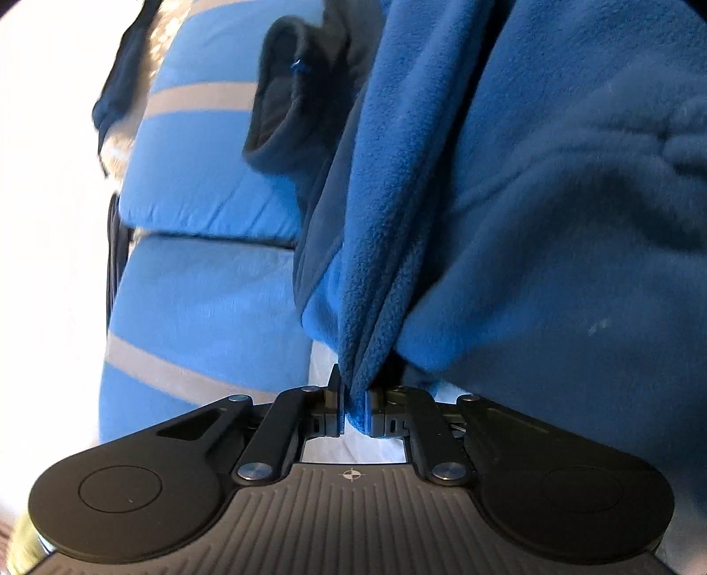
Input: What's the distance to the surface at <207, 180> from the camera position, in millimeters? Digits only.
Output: 379
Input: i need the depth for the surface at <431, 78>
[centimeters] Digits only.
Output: 8
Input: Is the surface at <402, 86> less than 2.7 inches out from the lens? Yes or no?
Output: No.
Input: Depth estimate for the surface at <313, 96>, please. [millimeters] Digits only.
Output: 268
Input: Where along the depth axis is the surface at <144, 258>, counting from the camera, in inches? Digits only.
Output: 16
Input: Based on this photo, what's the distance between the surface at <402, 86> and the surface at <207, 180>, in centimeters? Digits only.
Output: 36
